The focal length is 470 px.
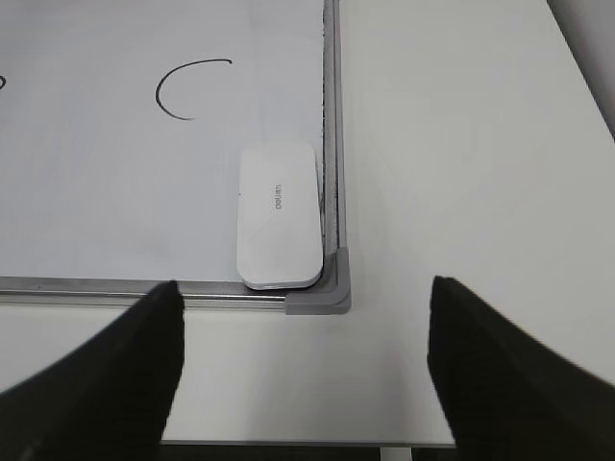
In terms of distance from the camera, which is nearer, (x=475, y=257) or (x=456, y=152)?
(x=475, y=257)

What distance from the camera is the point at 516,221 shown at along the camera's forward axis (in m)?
0.384

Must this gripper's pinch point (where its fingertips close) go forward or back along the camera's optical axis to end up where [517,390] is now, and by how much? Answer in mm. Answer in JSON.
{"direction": "back", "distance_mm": 45}

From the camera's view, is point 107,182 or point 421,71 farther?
point 421,71

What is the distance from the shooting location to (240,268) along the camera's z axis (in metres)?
0.342

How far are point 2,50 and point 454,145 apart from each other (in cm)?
47.1

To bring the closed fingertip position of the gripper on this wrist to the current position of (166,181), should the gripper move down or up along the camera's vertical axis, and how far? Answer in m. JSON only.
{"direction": "up", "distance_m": 0.051}

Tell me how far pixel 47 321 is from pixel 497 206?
35.4cm

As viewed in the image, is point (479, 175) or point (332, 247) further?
point (479, 175)

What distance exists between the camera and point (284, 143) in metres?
0.420

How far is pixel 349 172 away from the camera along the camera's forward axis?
0.413 m

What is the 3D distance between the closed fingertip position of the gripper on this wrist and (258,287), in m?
0.218

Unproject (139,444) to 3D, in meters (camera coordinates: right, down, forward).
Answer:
(-0.033, 0.045, 0.092)

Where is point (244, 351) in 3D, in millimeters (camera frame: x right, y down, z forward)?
(-44, 95, 323)

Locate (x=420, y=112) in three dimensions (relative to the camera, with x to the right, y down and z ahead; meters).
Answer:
(0.107, -0.096, 0.455)

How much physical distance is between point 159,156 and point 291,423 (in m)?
0.247

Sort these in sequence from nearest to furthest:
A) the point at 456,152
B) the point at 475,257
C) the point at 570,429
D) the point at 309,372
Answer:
the point at 570,429, the point at 309,372, the point at 475,257, the point at 456,152

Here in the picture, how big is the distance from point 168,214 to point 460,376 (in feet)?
1.036

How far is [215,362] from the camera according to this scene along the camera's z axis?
31.8 cm

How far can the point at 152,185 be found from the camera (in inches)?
15.57

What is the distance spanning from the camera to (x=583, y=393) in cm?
7.2

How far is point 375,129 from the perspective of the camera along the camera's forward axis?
1.451 feet

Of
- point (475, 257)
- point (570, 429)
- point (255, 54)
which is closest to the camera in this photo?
point (570, 429)

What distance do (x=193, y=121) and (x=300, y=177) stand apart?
120mm

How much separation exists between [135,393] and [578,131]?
0.465 metres

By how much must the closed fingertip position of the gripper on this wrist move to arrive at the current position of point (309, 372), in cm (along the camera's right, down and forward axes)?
(0.1, 8.1, 19.4)

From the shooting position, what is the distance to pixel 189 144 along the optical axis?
1.386ft
